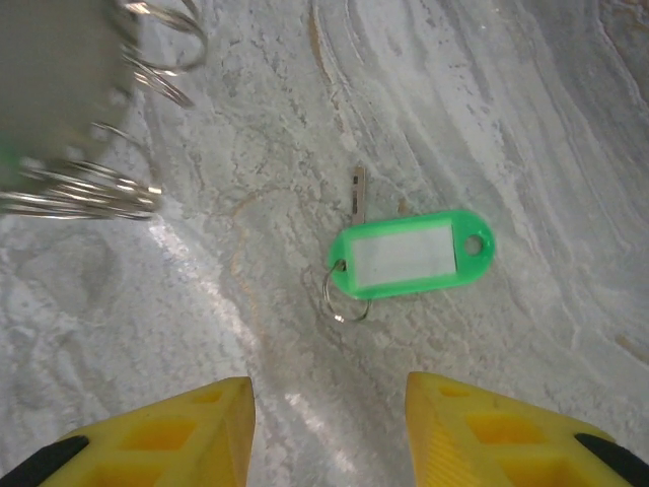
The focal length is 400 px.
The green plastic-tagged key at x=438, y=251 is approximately 22 millimetres in width.
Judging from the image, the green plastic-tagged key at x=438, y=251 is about 48 millimetres long.
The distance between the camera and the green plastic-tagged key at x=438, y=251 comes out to 117 millimetres.
